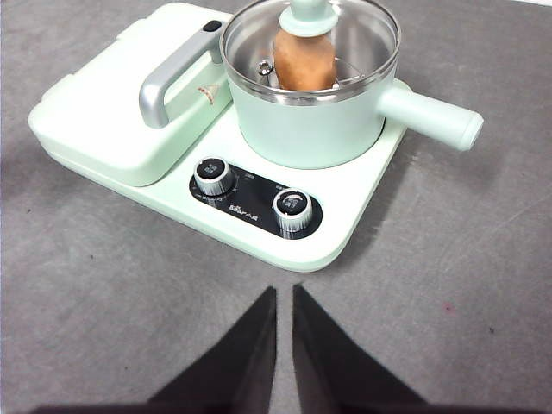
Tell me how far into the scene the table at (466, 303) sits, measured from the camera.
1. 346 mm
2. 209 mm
1.
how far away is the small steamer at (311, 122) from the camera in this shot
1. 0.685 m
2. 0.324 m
2.
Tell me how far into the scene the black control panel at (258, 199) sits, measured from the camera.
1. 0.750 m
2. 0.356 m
2.
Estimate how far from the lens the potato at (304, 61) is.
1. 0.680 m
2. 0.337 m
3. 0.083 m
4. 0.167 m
2.
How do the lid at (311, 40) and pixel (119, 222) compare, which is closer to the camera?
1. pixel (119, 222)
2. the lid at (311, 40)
2.
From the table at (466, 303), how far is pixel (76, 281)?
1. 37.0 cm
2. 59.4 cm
1.
